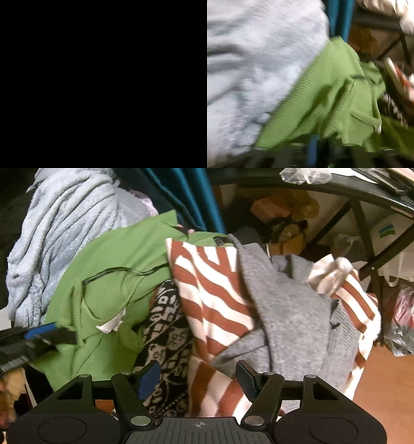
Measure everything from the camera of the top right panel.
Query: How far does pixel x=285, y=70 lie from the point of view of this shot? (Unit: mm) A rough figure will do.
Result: 189 mm
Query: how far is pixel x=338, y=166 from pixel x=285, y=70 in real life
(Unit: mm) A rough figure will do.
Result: 123 mm
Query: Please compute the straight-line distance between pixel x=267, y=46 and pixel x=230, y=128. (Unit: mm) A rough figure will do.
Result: 85 mm
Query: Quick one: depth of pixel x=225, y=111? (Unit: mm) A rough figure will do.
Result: 141 mm
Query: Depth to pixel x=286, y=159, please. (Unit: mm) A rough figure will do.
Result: 81 mm
